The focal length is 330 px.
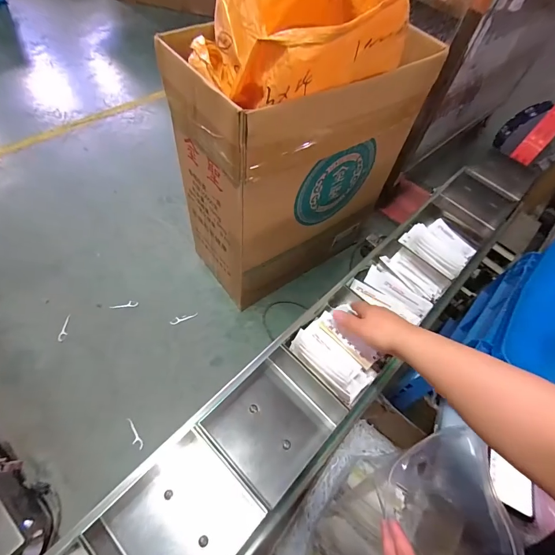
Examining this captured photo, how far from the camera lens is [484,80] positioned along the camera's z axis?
48.42 inches

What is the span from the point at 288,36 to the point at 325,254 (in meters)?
0.657

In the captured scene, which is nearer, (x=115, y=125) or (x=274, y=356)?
(x=274, y=356)

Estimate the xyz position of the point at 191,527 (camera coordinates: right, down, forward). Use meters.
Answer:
(-0.112, 0.324, 0.433)

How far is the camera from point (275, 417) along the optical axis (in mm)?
511

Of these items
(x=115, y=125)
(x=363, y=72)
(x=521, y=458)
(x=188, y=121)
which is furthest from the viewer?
(x=115, y=125)

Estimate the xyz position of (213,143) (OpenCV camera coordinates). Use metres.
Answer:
(-0.108, -0.227, 0.564)

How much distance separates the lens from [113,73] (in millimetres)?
1803

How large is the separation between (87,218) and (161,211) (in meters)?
0.234

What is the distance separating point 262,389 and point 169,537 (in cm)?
21.7

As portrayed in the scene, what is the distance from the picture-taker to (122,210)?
3.662 ft

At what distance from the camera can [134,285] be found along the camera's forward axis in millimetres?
951

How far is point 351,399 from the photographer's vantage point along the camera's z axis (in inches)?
18.54

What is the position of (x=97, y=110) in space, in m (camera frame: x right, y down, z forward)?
(-0.783, -0.730, 1.458)

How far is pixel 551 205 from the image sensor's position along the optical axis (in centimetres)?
119.8

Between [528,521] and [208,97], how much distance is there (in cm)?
82.6

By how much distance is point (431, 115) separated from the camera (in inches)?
35.67

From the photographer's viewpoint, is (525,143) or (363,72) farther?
(525,143)

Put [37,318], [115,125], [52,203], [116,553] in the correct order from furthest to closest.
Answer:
[115,125], [52,203], [37,318], [116,553]

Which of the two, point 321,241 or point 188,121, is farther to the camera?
point 321,241

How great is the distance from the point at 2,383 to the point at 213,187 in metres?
0.680

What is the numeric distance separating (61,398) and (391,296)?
0.763 meters

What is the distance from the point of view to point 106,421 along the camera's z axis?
0.753 meters
